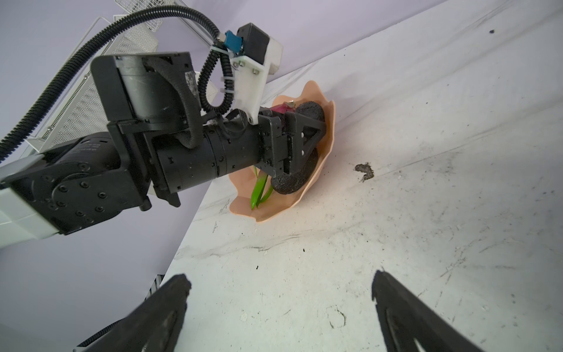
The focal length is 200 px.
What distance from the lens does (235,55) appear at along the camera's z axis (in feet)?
0.625

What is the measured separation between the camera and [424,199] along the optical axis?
21.0 cm

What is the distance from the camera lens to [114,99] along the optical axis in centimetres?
14.2

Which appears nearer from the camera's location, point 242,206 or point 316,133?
point 316,133

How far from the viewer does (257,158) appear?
230mm

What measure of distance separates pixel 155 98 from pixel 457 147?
0.291m

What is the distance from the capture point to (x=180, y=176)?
18.1cm

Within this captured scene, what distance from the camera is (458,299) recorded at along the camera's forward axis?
0.530 ft

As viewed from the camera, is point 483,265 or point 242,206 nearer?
point 483,265

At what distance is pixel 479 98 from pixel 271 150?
23.4cm

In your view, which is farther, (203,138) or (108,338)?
(203,138)

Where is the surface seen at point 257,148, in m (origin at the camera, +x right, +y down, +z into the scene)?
(-0.023, -0.025, 0.227)

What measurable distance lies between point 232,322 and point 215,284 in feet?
0.317

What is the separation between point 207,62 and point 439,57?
0.307 meters

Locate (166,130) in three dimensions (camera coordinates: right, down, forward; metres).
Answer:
(-0.088, -0.032, 0.157)

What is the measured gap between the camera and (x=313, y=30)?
0.489 m

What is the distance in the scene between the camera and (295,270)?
28.3cm

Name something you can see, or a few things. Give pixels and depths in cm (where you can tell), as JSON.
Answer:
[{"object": "peach-pink fruit bowl", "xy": [330, 128], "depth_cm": 28.6}, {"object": "dark scrap", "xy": [364, 169], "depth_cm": 27.7}, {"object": "magenta dragon fruit", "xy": [282, 109]}]
